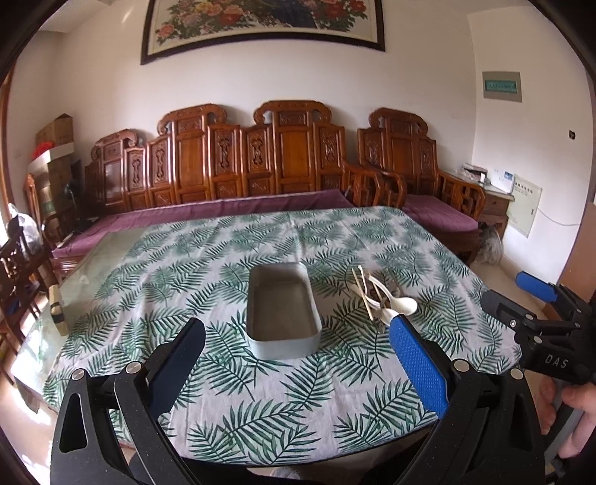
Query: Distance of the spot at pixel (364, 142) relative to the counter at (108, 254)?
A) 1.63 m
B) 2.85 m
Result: A
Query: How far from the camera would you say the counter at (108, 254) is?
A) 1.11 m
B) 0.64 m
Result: B
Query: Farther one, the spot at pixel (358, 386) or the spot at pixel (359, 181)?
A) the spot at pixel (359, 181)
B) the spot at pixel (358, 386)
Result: A
